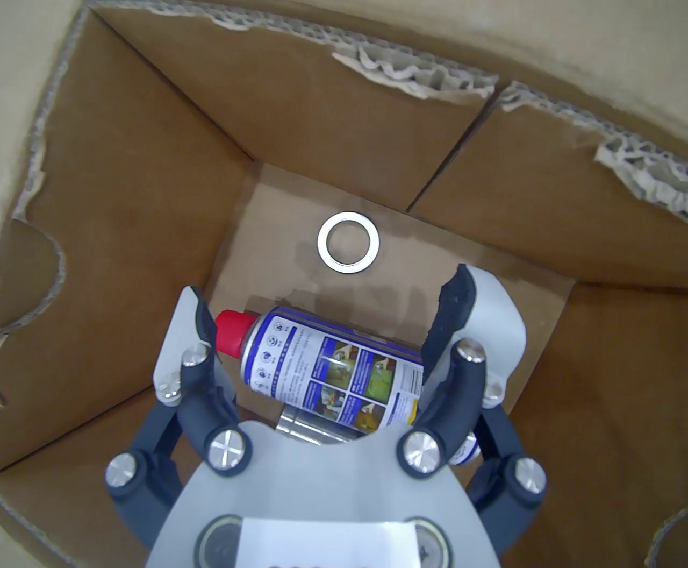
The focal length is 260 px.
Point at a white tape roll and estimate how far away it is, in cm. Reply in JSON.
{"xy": [347, 215], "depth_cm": 21.5}
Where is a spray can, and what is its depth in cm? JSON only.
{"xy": [362, 381], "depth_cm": 15.8}
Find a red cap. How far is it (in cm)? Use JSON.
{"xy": [233, 324], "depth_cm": 18.8}
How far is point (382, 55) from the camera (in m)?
0.068
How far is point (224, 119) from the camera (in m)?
0.154
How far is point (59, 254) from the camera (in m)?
0.108
